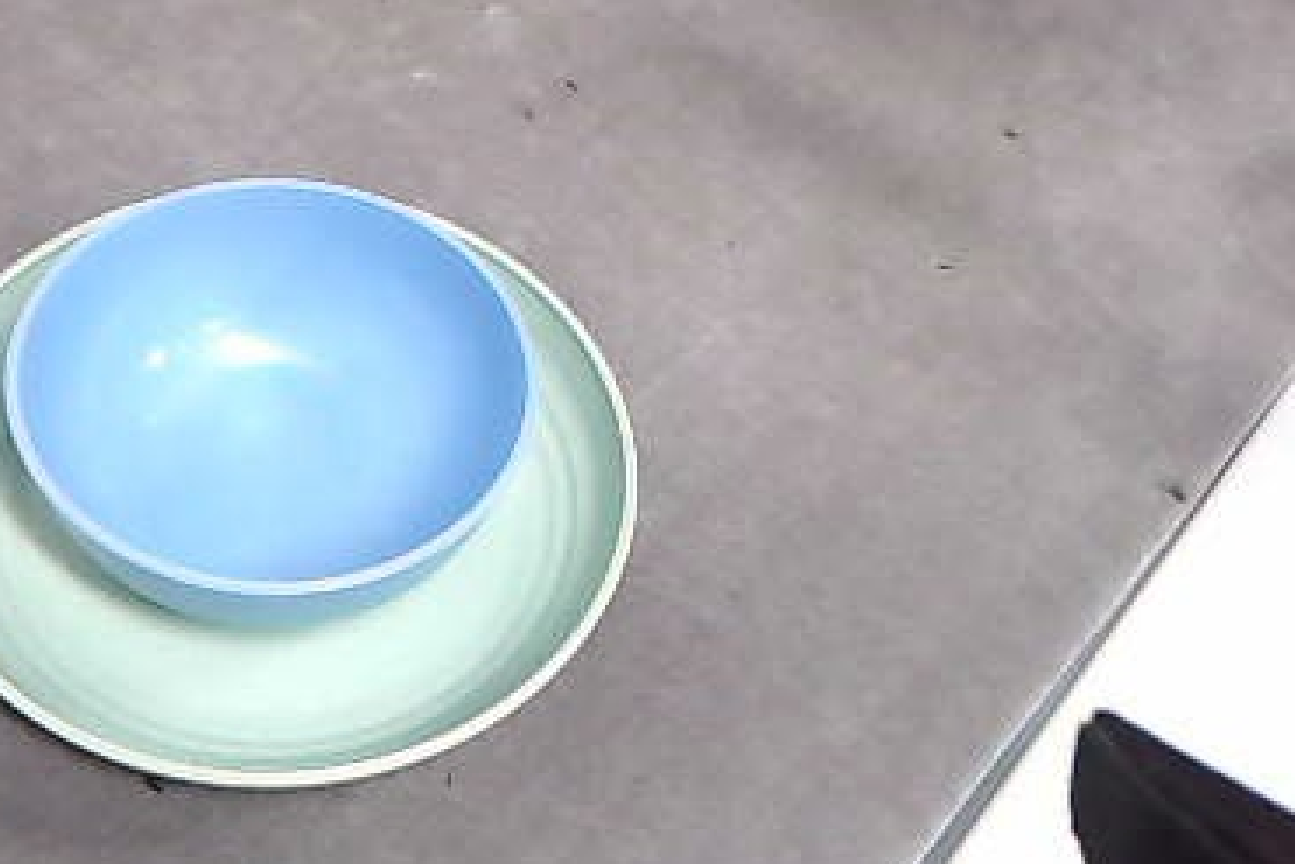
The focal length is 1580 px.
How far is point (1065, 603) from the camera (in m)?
0.47
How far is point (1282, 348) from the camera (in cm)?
54.3
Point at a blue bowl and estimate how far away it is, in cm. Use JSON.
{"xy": [267, 379], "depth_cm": 47.3}
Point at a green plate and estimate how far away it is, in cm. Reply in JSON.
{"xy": [369, 694], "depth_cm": 42.1}
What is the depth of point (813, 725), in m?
0.43
